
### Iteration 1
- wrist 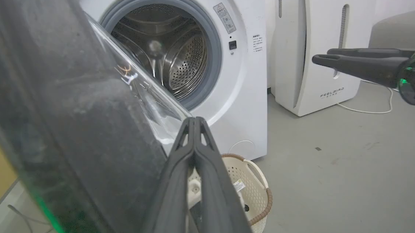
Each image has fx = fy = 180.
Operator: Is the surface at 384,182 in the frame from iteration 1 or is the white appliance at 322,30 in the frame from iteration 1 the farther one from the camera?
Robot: Of the surface at 384,182 in the frame from iteration 1 and the white appliance at 322,30 in the frame from iteration 1, the camera is farther from the white appliance at 322,30 in the frame from iteration 1.
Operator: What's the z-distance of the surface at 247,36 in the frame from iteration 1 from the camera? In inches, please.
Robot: The picture puts the surface at 247,36 in the frame from iteration 1 at a depth of 19.3 in.

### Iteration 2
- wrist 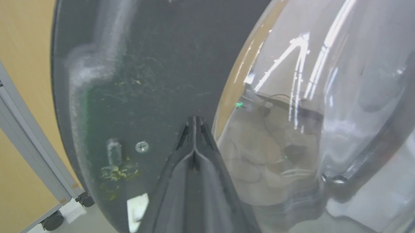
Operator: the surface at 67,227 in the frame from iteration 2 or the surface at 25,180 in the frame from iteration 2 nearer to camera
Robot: When the surface at 67,227 in the frame from iteration 2 and the surface at 25,180 in the frame from iteration 2 are compared by distance to the camera, the closer is the surface at 25,180 in the frame from iteration 2.
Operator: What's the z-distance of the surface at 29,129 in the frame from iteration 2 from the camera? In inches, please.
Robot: Along the camera's viewing axis, the surface at 29,129 in the frame from iteration 2 is 14.1 in out.
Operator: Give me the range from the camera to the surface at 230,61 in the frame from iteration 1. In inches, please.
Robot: The z-distance from the camera to the surface at 230,61 in the frame from iteration 1 is 20.9 in.
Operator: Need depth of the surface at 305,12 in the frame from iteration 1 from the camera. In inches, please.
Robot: The camera is separated from the surface at 305,12 in the frame from iteration 1 by 27.5 in.
